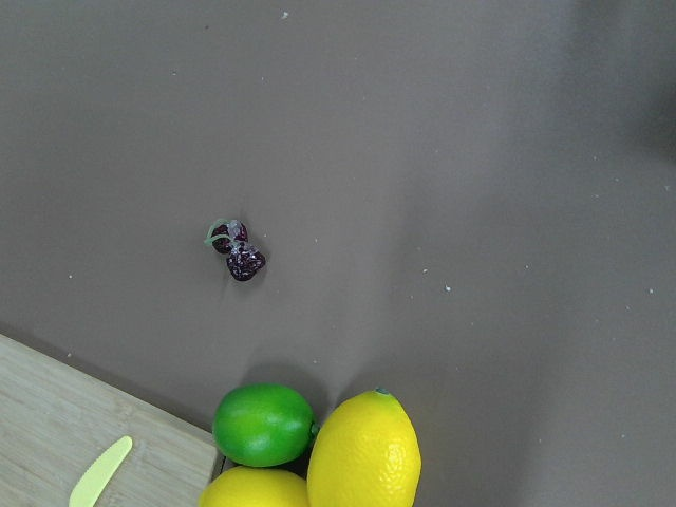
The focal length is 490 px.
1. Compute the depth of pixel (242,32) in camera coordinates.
approximately 39.8 centimeters
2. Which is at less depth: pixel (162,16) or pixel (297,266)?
pixel (297,266)
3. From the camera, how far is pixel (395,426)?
approximately 28.8 centimeters
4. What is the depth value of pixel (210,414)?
approximately 37.4 centimeters
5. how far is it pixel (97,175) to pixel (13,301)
approximately 14.2 centimeters
